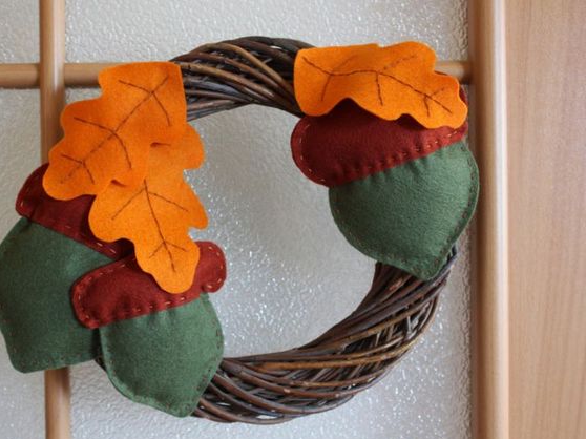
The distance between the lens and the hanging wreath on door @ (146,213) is 26 inches.
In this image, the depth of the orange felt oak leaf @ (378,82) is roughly 26 inches.
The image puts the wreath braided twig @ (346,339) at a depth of 27 inches.
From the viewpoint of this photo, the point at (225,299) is 31 inches away.
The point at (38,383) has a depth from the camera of 31 inches.
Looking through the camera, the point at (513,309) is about 31 inches away.
